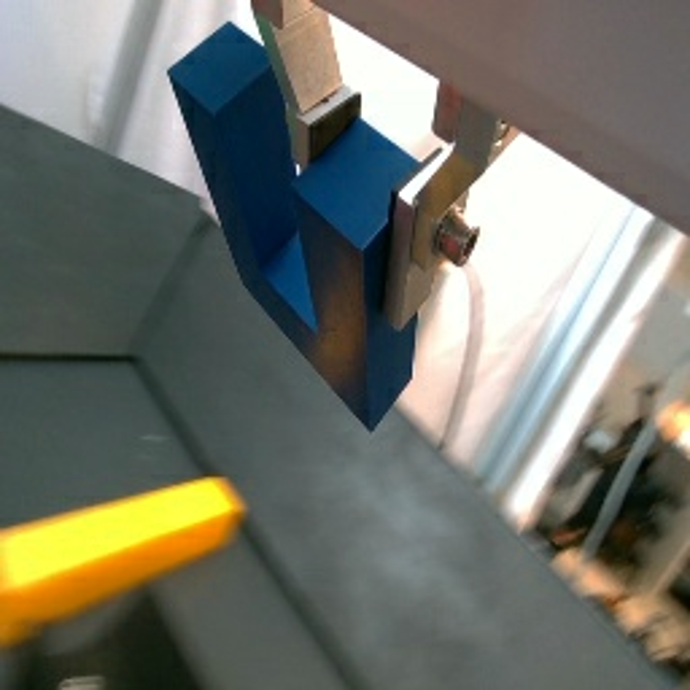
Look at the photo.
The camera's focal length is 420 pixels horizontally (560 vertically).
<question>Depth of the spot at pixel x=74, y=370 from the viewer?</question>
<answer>48.7 centimetres</answer>
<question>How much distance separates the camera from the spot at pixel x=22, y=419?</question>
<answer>39.6 centimetres</answer>
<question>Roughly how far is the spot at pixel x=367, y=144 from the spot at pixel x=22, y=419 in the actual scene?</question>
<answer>41.8 centimetres</answer>
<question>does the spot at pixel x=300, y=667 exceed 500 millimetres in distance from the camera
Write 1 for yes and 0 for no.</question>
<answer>0</answer>
